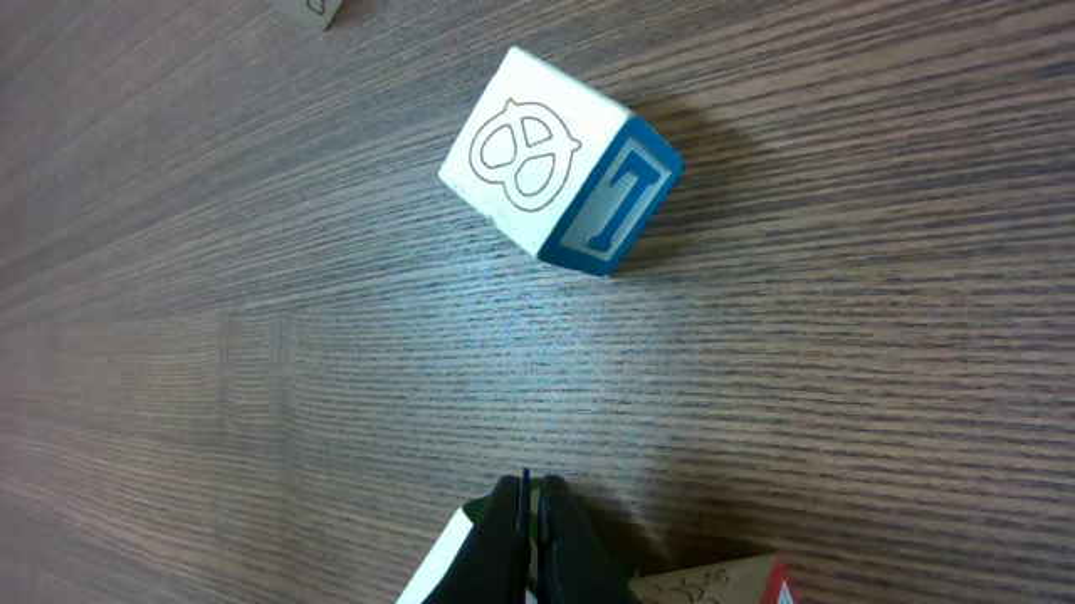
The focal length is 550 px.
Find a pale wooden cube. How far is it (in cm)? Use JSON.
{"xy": [561, 165], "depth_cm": 9.3}
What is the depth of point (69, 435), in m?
0.27
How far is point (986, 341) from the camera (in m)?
0.09
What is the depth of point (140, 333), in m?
0.24
